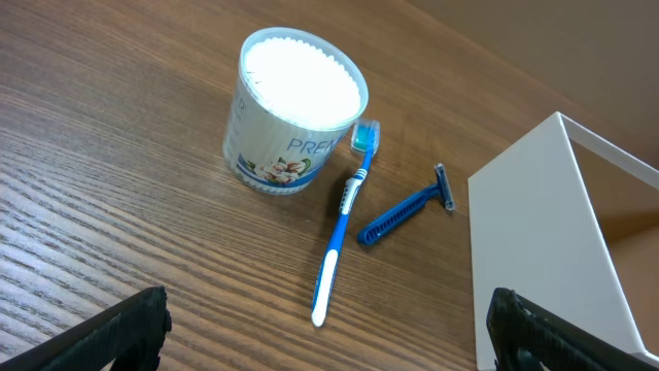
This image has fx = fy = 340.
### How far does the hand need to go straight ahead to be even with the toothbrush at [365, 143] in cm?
21.4 centimeters

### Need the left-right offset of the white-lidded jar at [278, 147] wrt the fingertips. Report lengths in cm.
left by 3.0 centimeters

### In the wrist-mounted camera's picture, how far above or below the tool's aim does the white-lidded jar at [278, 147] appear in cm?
up by 0.6 centimeters

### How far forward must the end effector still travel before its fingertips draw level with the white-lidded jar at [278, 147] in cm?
11.7 centimeters

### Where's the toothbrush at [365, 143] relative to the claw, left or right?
right

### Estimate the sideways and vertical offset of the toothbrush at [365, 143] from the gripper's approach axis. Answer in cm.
right by 3.1 centimeters, down by 2.5 centimeters

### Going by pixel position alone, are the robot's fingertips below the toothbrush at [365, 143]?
yes

